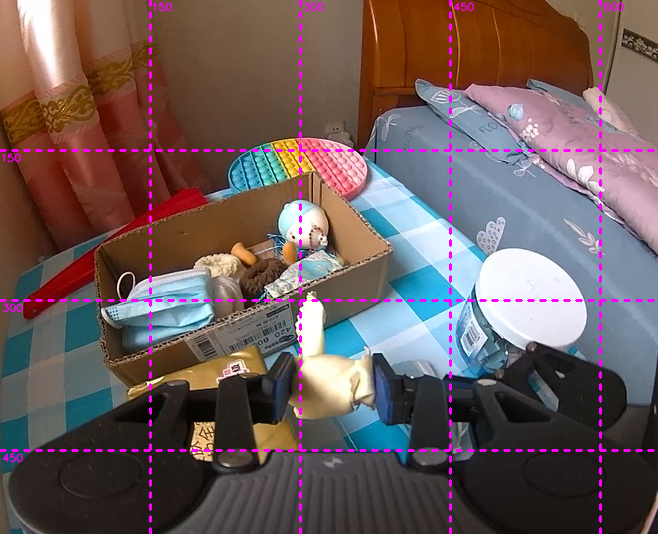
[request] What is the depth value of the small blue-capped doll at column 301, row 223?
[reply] Around 0.30 m.
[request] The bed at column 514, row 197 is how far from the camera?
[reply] I'd say 0.63 m.
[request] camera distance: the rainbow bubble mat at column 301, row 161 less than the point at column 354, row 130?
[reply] Yes.
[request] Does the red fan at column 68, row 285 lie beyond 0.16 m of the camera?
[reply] Yes.
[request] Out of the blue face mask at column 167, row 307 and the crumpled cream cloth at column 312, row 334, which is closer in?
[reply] The crumpled cream cloth is closer.
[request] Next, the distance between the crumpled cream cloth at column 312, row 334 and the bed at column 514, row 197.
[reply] ~0.67 m
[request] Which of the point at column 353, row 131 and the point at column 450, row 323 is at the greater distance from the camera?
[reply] The more distant is the point at column 353, row 131.
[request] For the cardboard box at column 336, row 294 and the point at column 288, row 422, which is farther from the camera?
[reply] The cardboard box at column 336, row 294, I'd say.
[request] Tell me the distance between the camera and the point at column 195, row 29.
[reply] Looks like 0.72 m.
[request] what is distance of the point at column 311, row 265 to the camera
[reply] Its depth is about 0.29 m.
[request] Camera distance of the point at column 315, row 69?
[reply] Estimated at 0.97 m.
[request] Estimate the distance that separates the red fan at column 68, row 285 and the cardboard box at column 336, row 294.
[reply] Looks like 0.30 m.
